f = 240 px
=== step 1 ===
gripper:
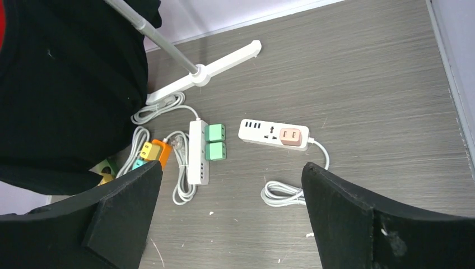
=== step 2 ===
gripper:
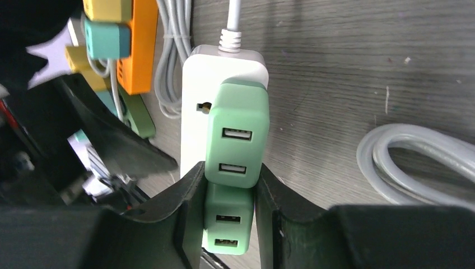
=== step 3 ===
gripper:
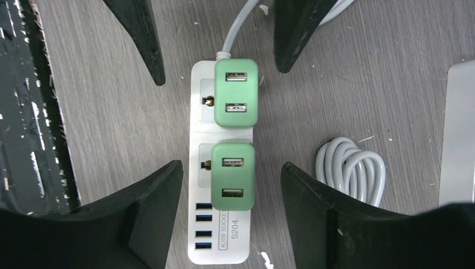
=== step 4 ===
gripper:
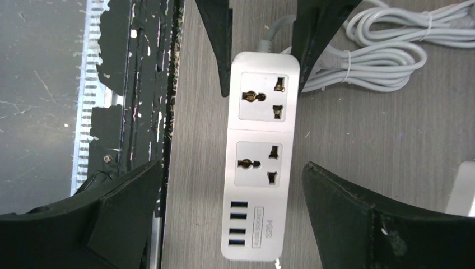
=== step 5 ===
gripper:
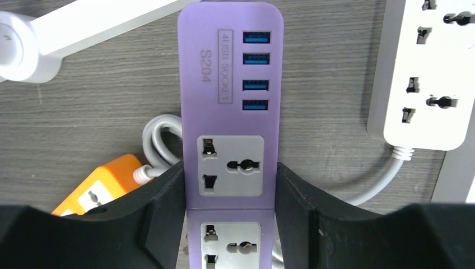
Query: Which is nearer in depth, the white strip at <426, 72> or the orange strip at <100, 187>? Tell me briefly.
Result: That's the white strip.
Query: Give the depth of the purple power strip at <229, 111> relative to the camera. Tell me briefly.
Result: I'd say 0.114 m.
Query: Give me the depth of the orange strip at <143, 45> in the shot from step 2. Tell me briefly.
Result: The orange strip at <143, 45> in the shot from step 2 sits about 0.316 m away.
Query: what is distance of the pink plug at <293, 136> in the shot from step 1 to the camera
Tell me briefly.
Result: It's roughly 0.485 m from the lens.
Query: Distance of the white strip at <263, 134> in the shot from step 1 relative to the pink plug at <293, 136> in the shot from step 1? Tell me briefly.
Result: Just about 0.085 m.
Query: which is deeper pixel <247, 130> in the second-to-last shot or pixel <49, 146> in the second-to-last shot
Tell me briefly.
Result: Pixel <49, 146> in the second-to-last shot is the more distant one.
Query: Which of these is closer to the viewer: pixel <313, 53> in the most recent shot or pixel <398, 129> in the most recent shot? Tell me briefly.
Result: Pixel <398, 129> in the most recent shot, it seems.
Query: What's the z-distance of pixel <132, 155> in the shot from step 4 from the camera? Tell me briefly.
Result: I'd say 0.324 m.
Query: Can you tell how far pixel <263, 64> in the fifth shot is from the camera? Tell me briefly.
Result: Somewhere near 0.108 m.
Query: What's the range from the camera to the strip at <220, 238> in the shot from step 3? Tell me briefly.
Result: The strip at <220, 238> in the shot from step 3 sits about 0.187 m away.
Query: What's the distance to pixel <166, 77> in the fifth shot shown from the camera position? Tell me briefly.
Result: It's 0.212 m away.
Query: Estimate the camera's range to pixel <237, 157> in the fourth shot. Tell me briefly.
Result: Estimated at 0.176 m.
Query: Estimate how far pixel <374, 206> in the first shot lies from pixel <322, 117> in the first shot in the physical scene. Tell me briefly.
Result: I get 0.498 m.
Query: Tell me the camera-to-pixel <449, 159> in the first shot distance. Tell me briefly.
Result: I'd say 0.445 m.
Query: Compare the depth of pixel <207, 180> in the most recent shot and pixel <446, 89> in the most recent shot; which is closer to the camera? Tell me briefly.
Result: Pixel <207, 180> in the most recent shot is closer.
